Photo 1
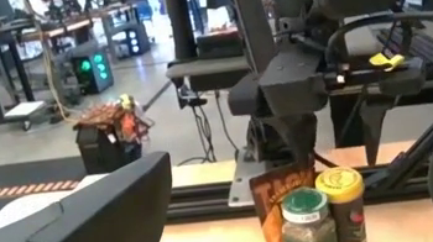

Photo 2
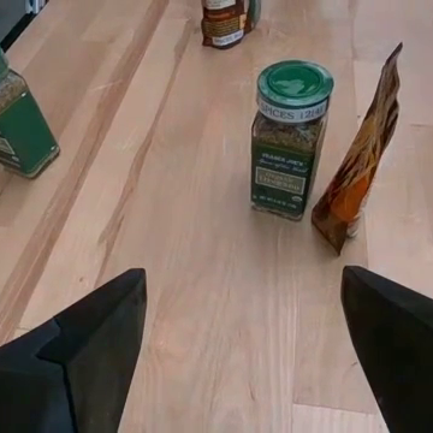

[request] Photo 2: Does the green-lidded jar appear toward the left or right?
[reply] Right
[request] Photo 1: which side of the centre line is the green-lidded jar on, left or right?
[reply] Right
